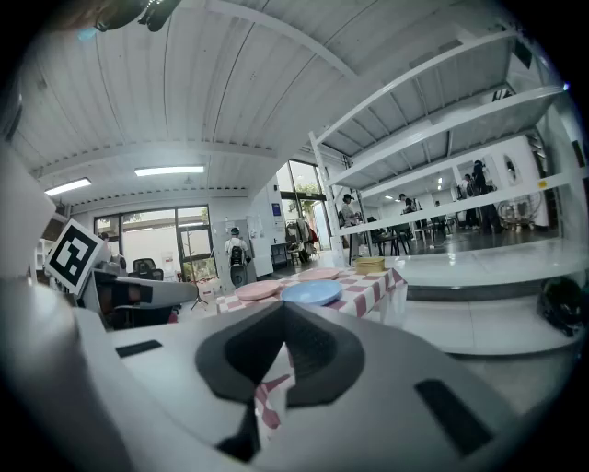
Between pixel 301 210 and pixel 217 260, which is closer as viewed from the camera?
pixel 217 260

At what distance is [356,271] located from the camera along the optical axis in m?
0.734

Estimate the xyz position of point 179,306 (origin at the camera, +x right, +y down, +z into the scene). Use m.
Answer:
(-2.395, 1.585, 2.463)

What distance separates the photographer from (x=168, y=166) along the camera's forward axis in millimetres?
1640

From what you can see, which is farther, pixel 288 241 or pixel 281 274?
pixel 288 241

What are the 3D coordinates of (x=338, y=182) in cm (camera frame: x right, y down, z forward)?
(40.7, -42.7, 103.0)

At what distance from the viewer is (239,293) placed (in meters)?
0.689

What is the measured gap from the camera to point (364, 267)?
27.00 inches

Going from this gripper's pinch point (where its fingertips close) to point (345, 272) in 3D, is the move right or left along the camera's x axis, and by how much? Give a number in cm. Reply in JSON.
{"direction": "right", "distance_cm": 36.1}

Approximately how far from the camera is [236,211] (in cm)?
393.1

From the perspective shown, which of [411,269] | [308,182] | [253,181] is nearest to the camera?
[411,269]

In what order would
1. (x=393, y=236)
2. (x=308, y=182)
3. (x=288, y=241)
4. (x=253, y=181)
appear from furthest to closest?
(x=308, y=182), (x=288, y=241), (x=253, y=181), (x=393, y=236)

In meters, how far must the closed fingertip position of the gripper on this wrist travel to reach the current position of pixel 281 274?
3.464

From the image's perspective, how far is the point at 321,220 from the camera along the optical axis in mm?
6590

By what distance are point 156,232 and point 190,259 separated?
1.638 m

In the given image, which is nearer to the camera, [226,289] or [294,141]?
[294,141]

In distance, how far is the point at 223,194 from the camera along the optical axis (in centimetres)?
372.4

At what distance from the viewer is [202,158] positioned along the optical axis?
7.349 ft

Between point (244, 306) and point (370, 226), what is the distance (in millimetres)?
884

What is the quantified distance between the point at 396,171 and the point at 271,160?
2.418 metres

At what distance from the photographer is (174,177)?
2.489m

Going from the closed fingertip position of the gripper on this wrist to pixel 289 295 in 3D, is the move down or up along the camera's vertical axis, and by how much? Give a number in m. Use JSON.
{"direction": "down", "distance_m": 0.209}

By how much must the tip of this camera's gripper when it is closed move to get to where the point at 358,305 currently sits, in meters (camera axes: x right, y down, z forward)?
(0.254, 0.188, 0.314)

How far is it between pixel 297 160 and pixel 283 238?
408.8cm

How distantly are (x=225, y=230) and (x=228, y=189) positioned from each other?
1.337m

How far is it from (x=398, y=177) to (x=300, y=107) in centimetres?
162.5

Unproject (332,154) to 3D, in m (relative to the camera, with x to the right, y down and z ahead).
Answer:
(2.372, -4.221, 6.442)
